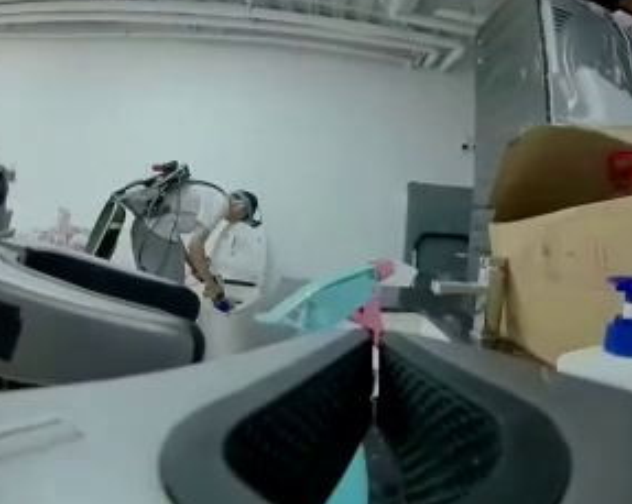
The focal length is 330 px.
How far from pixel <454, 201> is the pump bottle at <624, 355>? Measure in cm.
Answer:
roughly 253.7 cm
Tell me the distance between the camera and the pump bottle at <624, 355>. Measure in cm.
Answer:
roughly 16.6 cm
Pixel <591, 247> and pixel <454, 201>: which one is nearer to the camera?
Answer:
pixel <591, 247>
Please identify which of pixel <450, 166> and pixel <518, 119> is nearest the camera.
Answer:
pixel <518, 119>
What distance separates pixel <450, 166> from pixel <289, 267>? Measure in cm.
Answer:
roughly 160.0 cm
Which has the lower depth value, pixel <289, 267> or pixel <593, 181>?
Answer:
pixel <593, 181>
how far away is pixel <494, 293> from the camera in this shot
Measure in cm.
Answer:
roughly 61.8 cm
